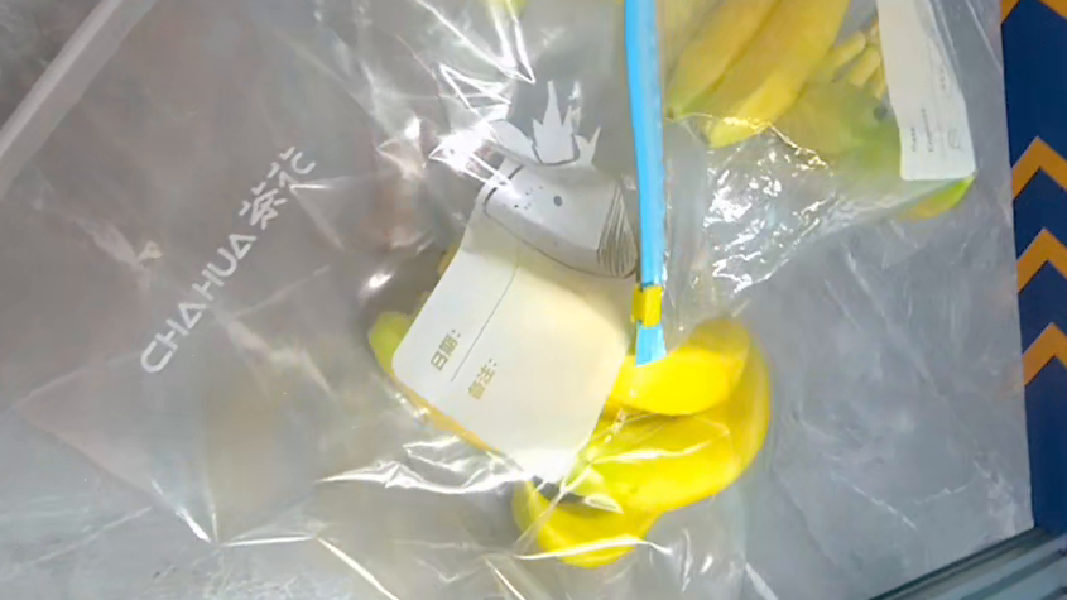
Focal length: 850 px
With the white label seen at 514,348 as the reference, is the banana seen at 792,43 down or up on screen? up
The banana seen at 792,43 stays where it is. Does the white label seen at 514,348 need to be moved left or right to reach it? right
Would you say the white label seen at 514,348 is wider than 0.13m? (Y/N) N
